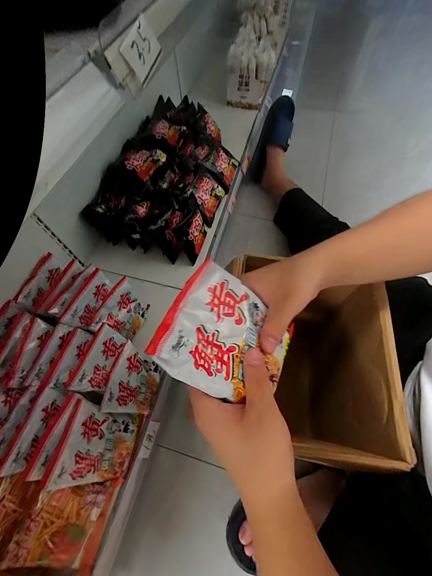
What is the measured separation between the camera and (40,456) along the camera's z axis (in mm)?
411

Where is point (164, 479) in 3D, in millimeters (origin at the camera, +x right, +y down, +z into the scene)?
(-124, 461, 593)

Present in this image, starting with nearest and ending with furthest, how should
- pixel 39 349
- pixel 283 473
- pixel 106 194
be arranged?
pixel 283 473
pixel 39 349
pixel 106 194

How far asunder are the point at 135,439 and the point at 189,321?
0.402 m

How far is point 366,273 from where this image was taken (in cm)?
31.6

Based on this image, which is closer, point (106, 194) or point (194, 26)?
point (106, 194)

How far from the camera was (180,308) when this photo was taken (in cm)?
23.8

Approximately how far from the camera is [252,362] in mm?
230

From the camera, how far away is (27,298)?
54.5 cm

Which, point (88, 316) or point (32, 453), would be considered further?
point (88, 316)

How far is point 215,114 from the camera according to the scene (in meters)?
1.433

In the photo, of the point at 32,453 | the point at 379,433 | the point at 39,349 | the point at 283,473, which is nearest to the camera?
the point at 283,473

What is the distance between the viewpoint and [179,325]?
0.754 feet

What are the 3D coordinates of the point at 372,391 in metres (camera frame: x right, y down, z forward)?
(0.251, 0.166, 0.395)

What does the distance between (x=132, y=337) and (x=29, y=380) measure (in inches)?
7.99

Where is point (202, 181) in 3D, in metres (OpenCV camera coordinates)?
(-0.039, -0.311, 0.718)

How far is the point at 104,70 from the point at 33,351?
0.491 m

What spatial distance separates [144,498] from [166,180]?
80.3 centimetres

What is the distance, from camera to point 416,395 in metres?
0.340

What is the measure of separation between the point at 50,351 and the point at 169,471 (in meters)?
0.404

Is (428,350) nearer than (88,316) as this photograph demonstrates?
Yes

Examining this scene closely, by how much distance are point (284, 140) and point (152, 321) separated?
2.578 ft

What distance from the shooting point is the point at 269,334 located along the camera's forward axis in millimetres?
253
